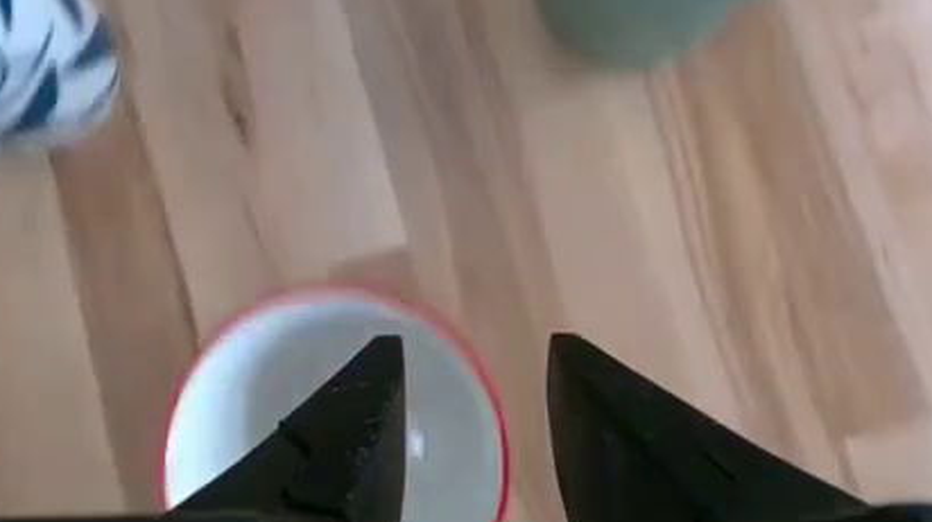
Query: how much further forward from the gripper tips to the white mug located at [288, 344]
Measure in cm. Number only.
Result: 6.1
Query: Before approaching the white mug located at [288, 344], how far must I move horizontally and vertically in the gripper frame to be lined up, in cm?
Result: left: 4.1, then down: 3.0
